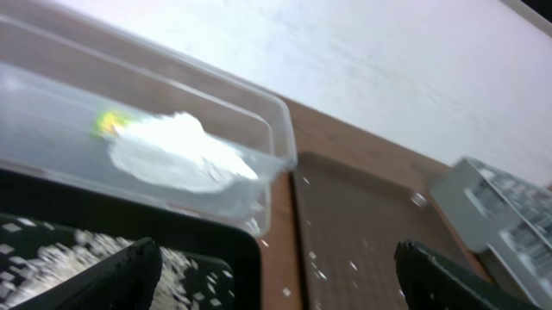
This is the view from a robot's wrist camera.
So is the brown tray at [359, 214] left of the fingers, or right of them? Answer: right
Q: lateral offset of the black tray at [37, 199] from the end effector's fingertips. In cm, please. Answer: left by 18.0
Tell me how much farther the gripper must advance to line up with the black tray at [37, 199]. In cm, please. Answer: 10.1
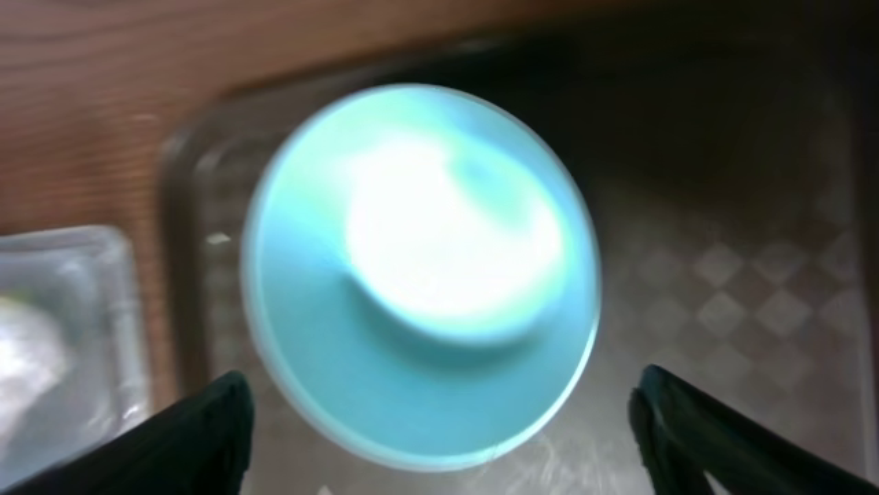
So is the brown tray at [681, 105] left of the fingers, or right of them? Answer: right
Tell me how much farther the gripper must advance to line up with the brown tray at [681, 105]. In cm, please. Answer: 8.8
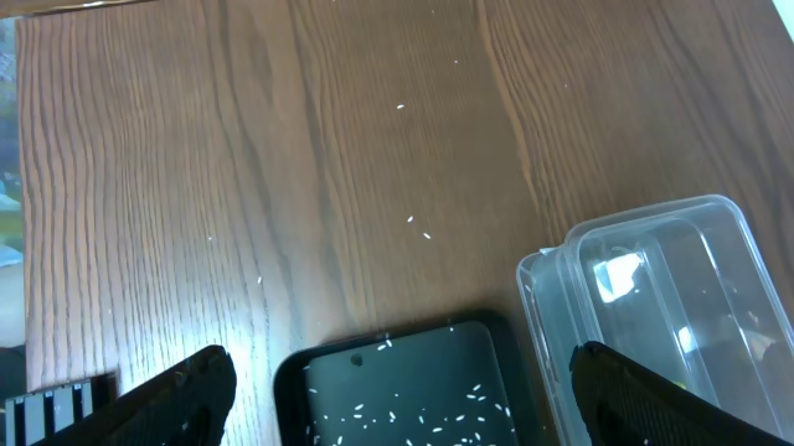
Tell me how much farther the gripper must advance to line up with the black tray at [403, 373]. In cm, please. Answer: 17.3
